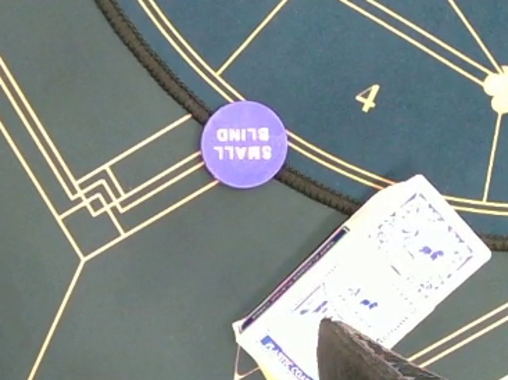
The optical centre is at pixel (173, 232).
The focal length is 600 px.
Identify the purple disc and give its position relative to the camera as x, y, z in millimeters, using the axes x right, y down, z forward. (38, -52, 326)
